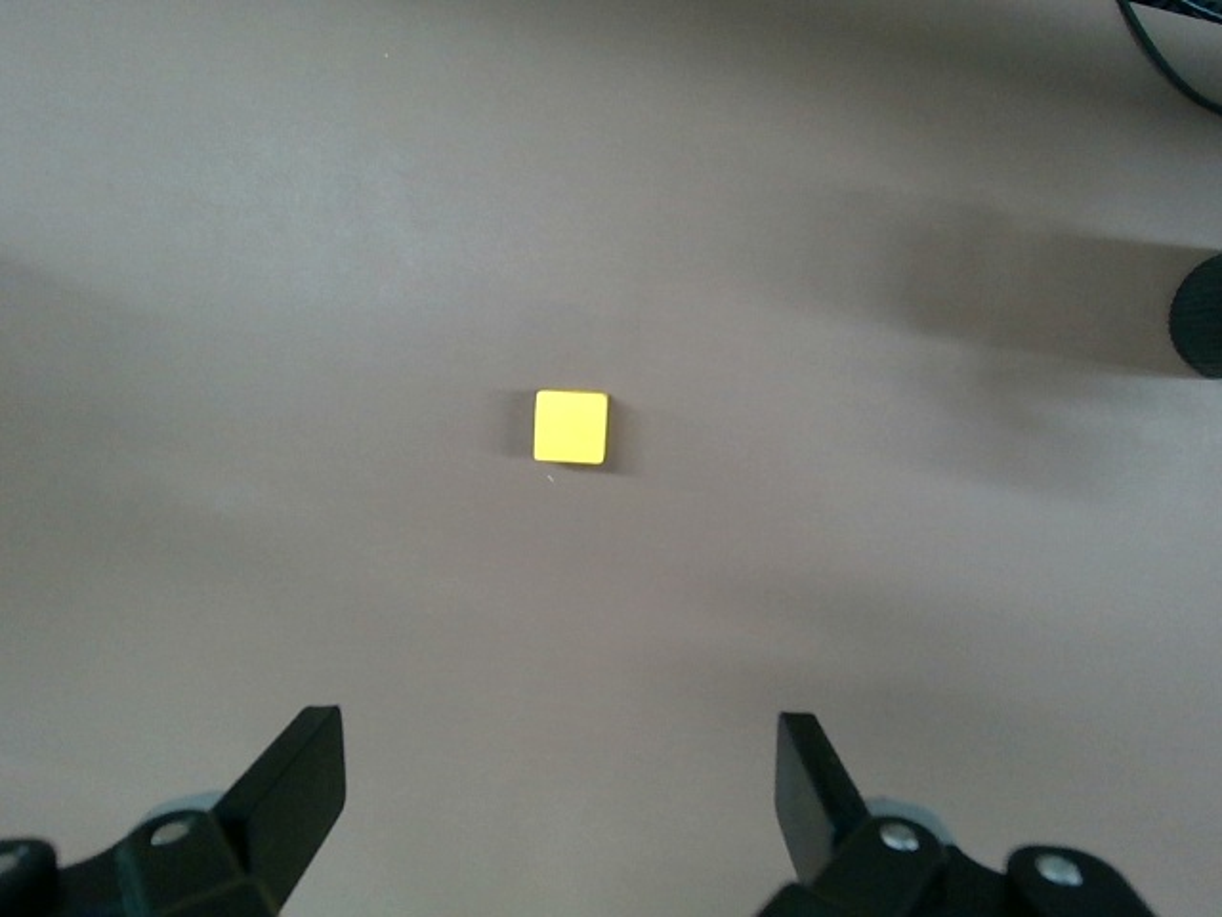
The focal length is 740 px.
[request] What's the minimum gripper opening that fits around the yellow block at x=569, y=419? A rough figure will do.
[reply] I'd estimate 51 mm.
